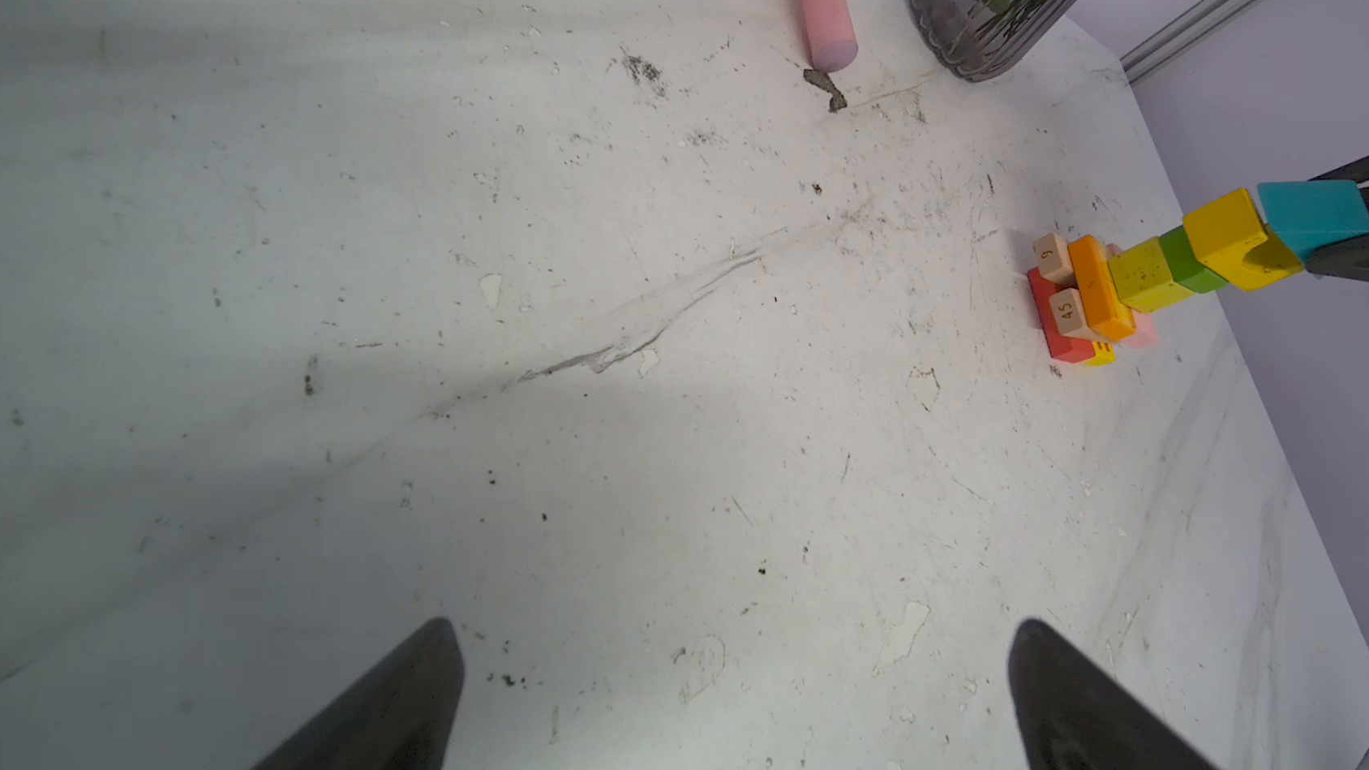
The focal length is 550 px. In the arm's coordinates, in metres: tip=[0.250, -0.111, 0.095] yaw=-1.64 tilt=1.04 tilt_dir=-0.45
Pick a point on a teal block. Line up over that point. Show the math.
Teal block: at (1315, 214)
Spot straight below the gripper: (586, 650)
Error right in the picture ≈ 0.303 m
Error up in the picture ≈ 0.174 m
Picture right, in the arm's axes = (cos(yaw), sin(yaw)) = (cos(-1.64), sin(-1.64)) = (-0.069, -0.998)
Picture up, in the arm's axes = (-sin(yaw), cos(yaw)) = (0.998, -0.069)
Move = error right × picture right + error up × picture up = 0.303 × (-0.069, -0.998) + 0.174 × (0.998, -0.069) = (0.153, -0.314) m
Target = tip + move = (0.250, -0.111) + (0.153, -0.314) = (0.403, -0.425) m
Length of the move = √(0.153² + (-0.314)²) = 0.349 m
Lined up before the move (within 0.02 m)? 0.349 ≥ 0.02, so no
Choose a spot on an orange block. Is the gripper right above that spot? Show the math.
Orange block: at (1109, 316)
Spot straight below the gripper: (586, 650)
Error right in the picture ≈ 0.284 m
Error up in the picture ≈ 0.160 m
Picture right, in the arm's axes = (cos(yaw), sin(yaw)) = (cos(-1.64), sin(-1.64)) = (-0.069, -0.998)
Picture up, in the arm's axes = (-sin(yaw), cos(yaw)) = (0.998, -0.069)
Move = error right × picture right + error up × picture up = 0.284 × (-0.069, -0.998) + 0.160 × (0.998, -0.069) = (0.140, -0.294) m
Target = tip + move = (0.250, -0.111) + (0.140, -0.294) = (0.390, -0.405) m
Length of the move = √(0.140² + (-0.294)²) = 0.326 m
Lined up (within 0.02 m)? 0.326 ≥ 0.02, so no
